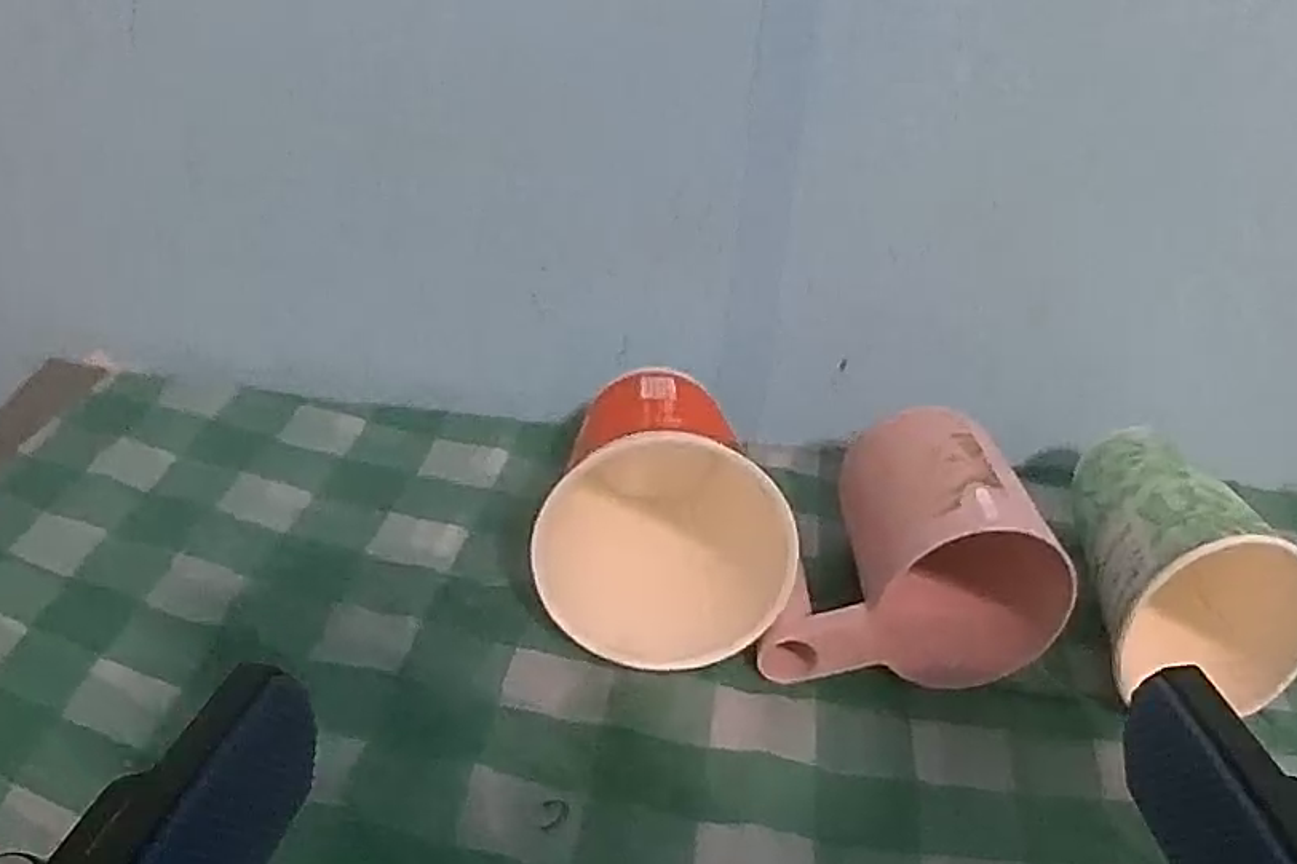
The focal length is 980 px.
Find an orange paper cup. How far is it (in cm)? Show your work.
Position in the image: (662, 535)
Opposite edges: (546, 612), (753, 461)
Apparent size = sqrt((753 - 546)**2 + (612 - 461)**2) = 256 px
Actual size ~ 8.7 cm
Depth = focal length * actual size / apparent size = 980 * 8.7 / 256 = 33.3 cm
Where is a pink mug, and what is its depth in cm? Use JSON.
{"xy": [946, 507], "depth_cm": 32.7}
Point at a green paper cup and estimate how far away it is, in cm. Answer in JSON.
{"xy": [1150, 535], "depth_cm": 33.6}
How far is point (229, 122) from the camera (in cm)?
39.7
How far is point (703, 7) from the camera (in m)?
0.38
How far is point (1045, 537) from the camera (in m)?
0.32
